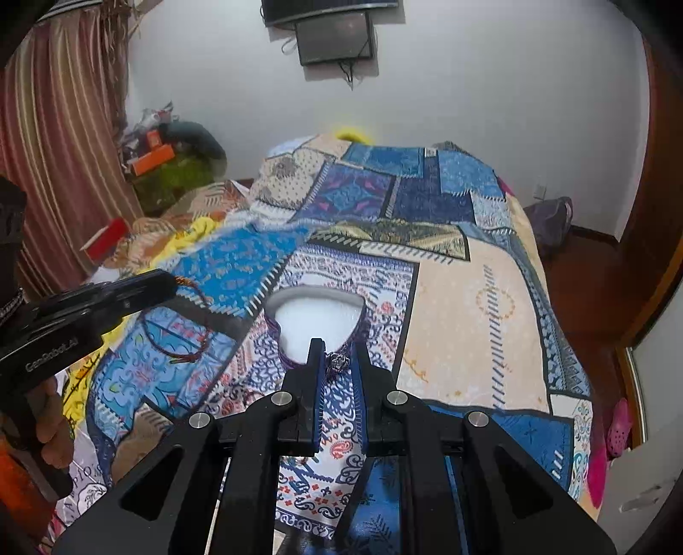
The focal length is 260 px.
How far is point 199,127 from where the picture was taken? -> 1344mm or so.
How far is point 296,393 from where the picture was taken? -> 82mm or so.
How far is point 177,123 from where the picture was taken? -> 1257mm or so.
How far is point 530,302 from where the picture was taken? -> 268mm or so.
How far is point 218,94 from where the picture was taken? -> 1290mm or so.
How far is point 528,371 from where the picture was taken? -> 203mm or so.
